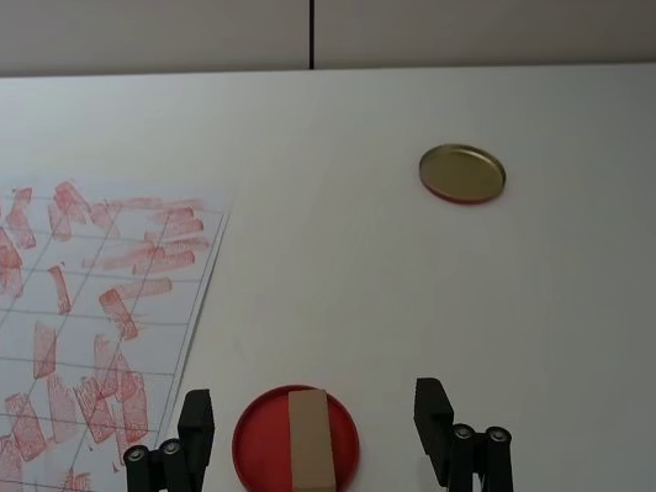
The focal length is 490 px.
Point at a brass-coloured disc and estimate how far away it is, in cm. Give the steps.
Position in the image: (463, 174)
Endpoints: (419, 174), (504, 174)
Span in pixels = 504 - 419 = 85 px
Physical span: about 6.4 cm
Distance from the camera = focal length * physical span / span in pixels = 490 * 6.4 / 85 = 36.9 cm
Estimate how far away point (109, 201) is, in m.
0.36
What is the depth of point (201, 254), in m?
0.33
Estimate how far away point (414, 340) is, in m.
0.28
